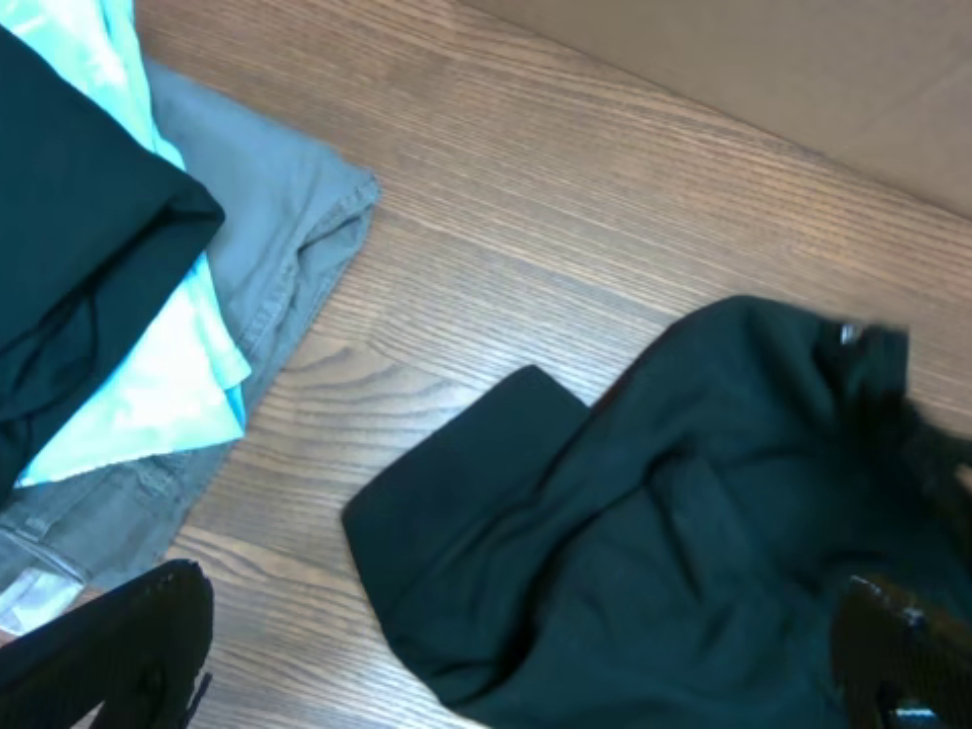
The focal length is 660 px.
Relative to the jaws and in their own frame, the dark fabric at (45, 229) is 18.5 centimetres left, 0.9 centimetres up and 17.6 centimetres forward.
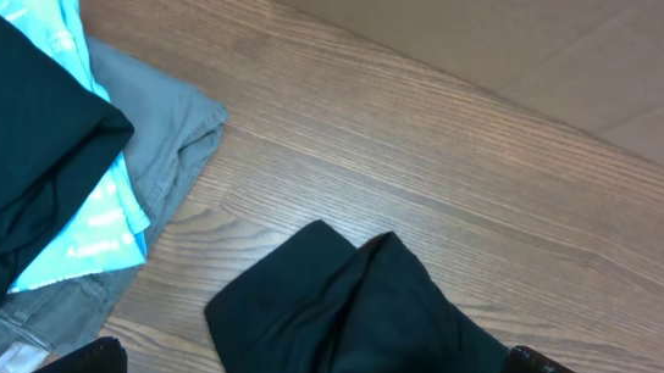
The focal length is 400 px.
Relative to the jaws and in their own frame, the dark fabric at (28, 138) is 18.3 centimetres left, 0.9 centimetres up and 17.6 centimetres forward.
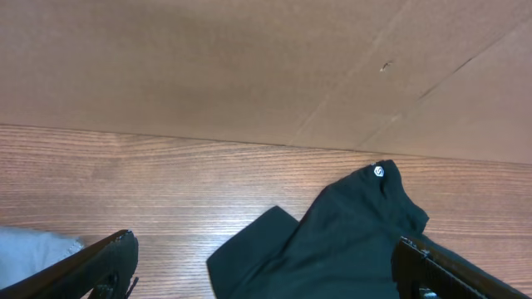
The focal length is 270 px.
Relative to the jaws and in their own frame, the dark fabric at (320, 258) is 8.6 centimetres right, 27.9 centimetres down and 24.6 centimetres forward.
